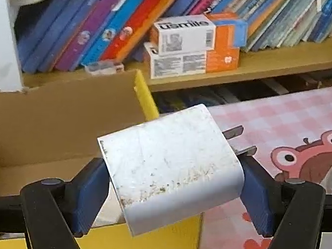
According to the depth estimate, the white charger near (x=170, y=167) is 13.3 cm from the camera.
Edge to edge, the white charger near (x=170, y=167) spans 4.8 cm.
